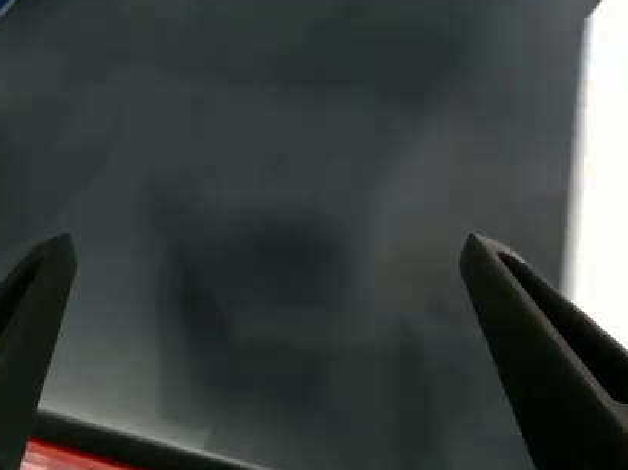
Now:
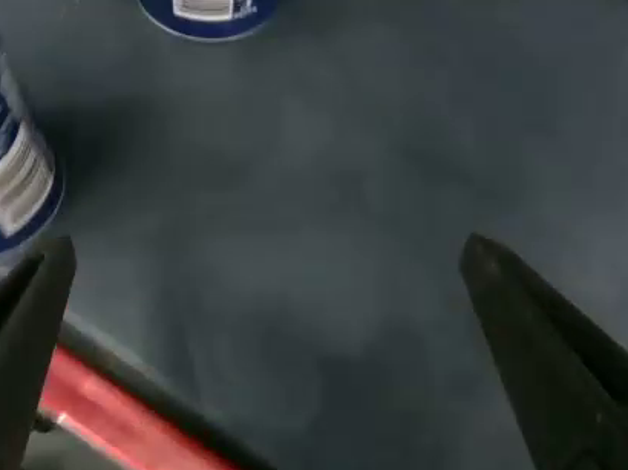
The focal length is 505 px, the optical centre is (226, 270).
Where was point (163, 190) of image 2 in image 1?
[3, 225]
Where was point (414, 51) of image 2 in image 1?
out of view
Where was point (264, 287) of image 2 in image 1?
[124, 283]
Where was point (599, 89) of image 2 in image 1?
out of view
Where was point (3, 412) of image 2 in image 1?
on the gripper
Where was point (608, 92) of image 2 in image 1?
out of view
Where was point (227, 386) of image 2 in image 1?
[114, 395]
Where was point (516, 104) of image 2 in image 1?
out of view
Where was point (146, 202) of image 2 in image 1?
out of view
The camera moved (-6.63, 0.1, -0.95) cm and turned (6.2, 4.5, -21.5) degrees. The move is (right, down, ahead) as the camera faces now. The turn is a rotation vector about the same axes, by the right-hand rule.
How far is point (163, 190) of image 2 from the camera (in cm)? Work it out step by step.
Same point in image 1: (3, 225)
Lens distortion: small
With the camera's turn undone = (3, 225) rotated by (-6.2, -4.5, 21.5) degrees = (-19, 190)
Shift in x = -19 - 163 = -182 px
Pixels from centre = -19 - 226 = -245 px
Depth = (focal length * move right - pixels from centre * move ahead) / shift = (505 * (-6.63) - (-245) * (-0.95)) / (-182) = (-3348.15 - 232.75) / (-182) = -3580.9 / (-182) = 19.7 cm
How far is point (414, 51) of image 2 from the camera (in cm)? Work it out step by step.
Same point in image 1: out of view, so can't triangulate
Estimated depth ~ 23.7 cm
